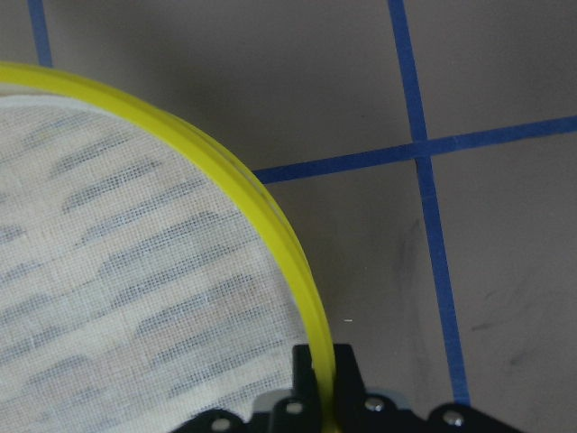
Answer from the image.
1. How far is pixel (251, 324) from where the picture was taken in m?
0.185
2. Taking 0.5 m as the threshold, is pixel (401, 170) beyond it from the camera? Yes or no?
no
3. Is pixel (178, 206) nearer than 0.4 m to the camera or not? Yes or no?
yes
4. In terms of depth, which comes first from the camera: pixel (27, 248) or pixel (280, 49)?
pixel (27, 248)
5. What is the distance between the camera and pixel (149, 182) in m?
0.184
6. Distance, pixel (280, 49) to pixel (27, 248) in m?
0.190
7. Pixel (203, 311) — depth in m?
0.193
